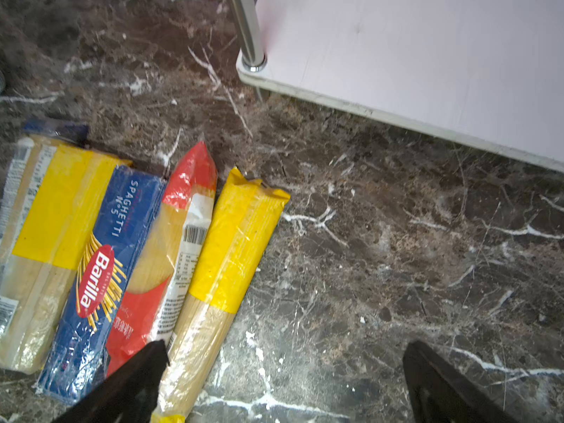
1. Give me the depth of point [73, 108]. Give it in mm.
364 millimetres
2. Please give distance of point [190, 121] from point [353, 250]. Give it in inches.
11.4 inches
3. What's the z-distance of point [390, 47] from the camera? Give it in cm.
28.4 centimetres
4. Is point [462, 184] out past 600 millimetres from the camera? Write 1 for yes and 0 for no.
0
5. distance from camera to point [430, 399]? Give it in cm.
7.3 centimetres
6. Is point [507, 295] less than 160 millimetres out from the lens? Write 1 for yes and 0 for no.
0
